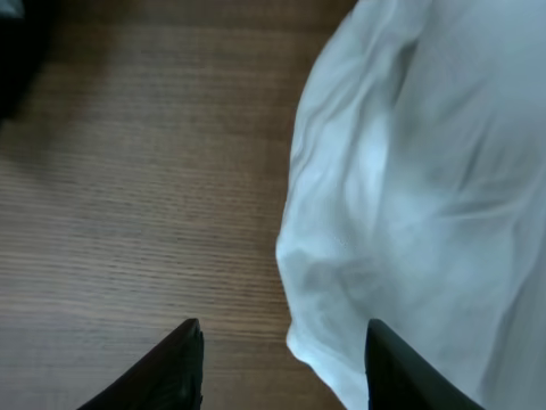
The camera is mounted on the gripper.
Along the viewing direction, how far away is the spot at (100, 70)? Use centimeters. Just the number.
14.4
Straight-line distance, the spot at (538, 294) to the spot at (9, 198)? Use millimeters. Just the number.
249
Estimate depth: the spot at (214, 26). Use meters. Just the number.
0.140
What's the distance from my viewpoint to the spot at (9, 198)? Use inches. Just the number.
6.3
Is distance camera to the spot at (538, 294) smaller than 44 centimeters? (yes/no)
yes
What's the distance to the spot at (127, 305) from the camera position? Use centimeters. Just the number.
17.8
